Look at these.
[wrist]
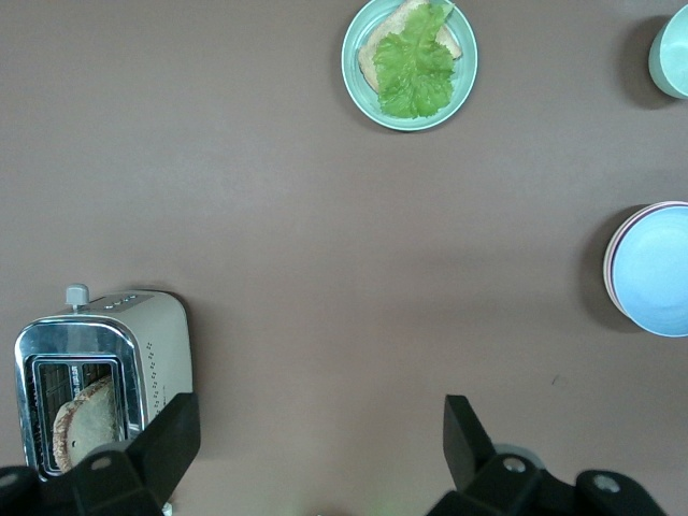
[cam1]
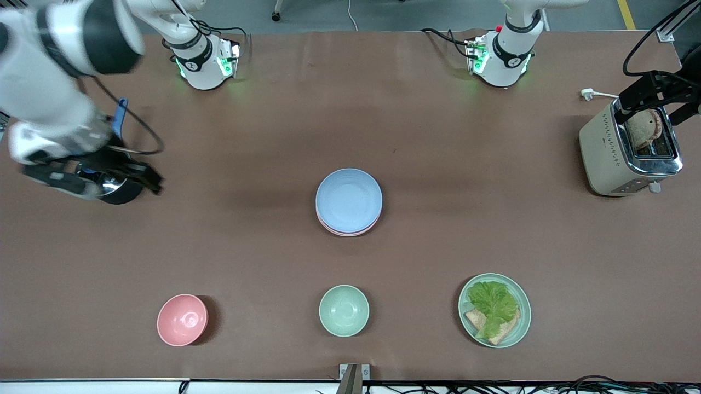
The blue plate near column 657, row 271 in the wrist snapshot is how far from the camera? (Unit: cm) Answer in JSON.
{"value_cm": 64.6}
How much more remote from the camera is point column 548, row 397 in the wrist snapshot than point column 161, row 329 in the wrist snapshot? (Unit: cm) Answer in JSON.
{"value_cm": 12.4}
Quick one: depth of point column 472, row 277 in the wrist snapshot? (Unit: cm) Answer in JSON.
{"value_cm": 66.6}
